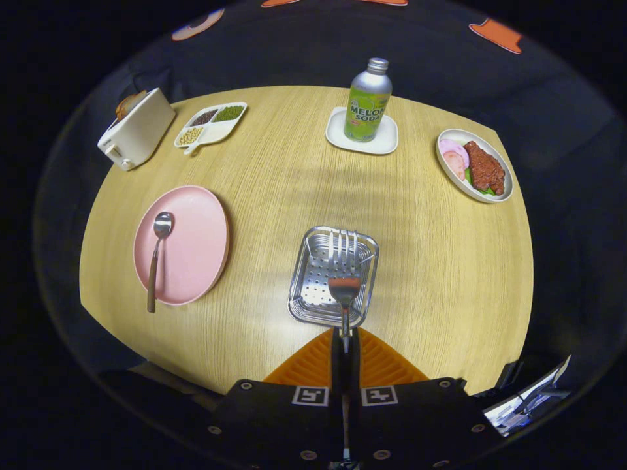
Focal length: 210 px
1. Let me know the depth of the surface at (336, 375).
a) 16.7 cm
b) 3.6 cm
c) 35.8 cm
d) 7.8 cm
d
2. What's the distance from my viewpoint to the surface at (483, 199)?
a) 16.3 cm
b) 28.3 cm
b
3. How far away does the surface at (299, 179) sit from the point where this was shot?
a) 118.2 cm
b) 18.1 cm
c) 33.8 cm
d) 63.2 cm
c
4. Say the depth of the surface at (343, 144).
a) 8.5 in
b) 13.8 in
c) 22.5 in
b
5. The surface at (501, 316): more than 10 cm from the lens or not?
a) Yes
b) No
a
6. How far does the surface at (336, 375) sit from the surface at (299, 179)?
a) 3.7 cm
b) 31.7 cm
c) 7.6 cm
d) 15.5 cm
b
